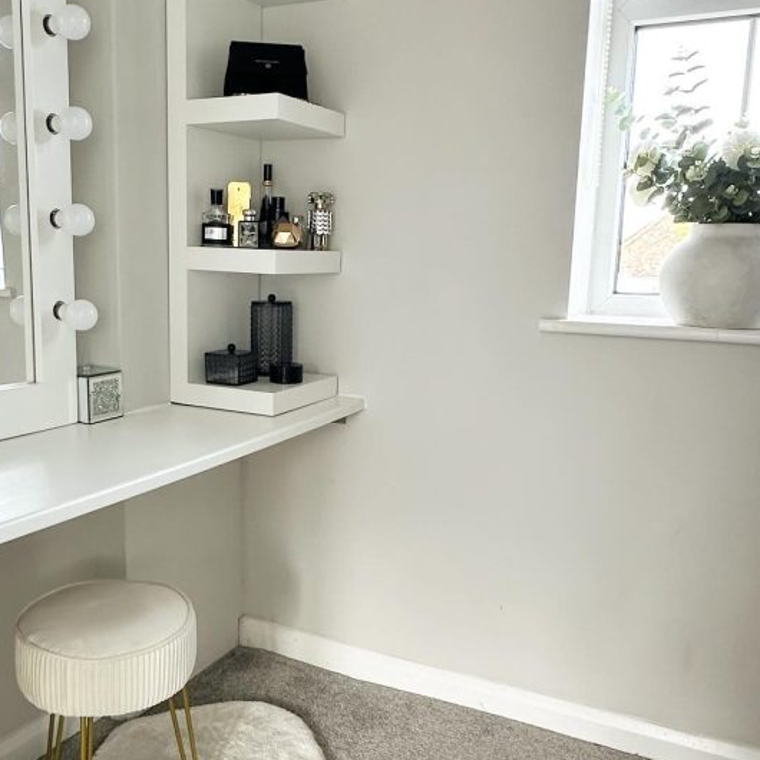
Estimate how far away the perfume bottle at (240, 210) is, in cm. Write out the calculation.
Edge pixels: (239, 180), (239, 246)
Physical span: about 16.4 cm
Apparent span = 246 - 180 = 66 px
Focal length: about 710 px
Depth = focal length * physical span / apparent span = 710 * 16.4 / 66 = 176.4 cm
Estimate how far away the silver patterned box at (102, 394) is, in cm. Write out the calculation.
Edge pixels: (95, 365), (95, 423)
Physical span: about 13.0 cm
Apparent span = 423 - 365 = 58 px
Depth = focal length * physical span / apparent span = 710 * 13.0 / 58 = 159.1 cm
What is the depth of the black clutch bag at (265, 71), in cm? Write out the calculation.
Edge pixels: (225, 68), (307, 72)
Physical span: about 20.2 cm
Apparent span = sqrt((307 - 225)^2 + (72 - 68)^2) = 82 px
Depth = focal length * physical span / apparent span = 710 * 20.2 / 82 = 174.9 cm
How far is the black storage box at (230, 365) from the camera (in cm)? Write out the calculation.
Edge pixels: (203, 366), (256, 366)
Physical span: about 13.3 cm
Apparent span = 256 - 203 = 53 px
Depth = focal length * physical span / apparent span = 710 * 13.3 / 53 = 178.2 cm
